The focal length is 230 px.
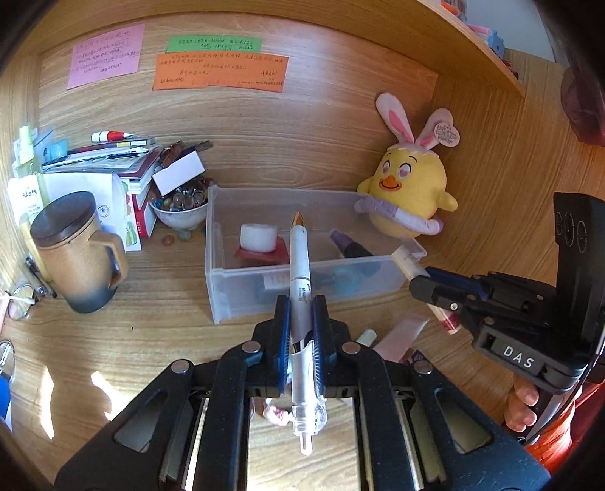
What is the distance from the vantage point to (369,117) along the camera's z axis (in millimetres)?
383

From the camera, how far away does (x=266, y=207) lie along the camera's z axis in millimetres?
337

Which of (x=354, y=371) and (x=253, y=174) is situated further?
(x=253, y=174)

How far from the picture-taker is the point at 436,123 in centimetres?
34.8

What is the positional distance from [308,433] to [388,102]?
469 mm

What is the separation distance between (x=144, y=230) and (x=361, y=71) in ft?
1.44

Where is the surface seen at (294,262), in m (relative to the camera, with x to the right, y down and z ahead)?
(-0.004, 0.010, 0.134)

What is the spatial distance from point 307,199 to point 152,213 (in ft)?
0.80

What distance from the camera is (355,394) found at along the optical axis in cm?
6.5

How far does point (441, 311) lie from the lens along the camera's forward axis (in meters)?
0.14

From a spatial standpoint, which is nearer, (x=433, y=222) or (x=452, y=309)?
(x=452, y=309)

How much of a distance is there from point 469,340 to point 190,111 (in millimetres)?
542

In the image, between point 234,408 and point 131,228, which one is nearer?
point 234,408

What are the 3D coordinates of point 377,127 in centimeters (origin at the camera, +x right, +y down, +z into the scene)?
(14.8, -23.1, 40.0)

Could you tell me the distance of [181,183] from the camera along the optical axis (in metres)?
0.28

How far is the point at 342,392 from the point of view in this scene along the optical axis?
0.07m

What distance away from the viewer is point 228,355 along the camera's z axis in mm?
72

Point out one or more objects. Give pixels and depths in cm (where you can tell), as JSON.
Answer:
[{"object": "orange note", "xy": [219, 71], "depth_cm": 26.3}, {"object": "pink note", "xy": [106, 56]}, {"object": "desk", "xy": [158, 301], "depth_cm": 22.4}, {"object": "clear bin", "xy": [252, 299]}, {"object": "mug", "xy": [77, 253]}, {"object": "green note", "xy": [214, 44]}]
